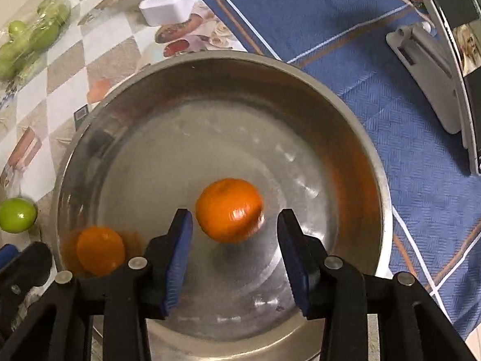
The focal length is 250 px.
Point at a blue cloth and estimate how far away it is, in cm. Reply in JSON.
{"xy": [316, 1], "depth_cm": 21.7}
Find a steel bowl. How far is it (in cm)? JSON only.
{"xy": [316, 99], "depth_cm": 15.3}
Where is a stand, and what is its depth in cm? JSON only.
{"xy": [430, 76], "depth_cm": 16.6}
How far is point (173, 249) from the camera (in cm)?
8.6
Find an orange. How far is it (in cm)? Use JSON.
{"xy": [229, 210], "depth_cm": 12.5}
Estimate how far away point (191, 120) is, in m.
0.19
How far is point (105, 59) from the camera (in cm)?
23.9
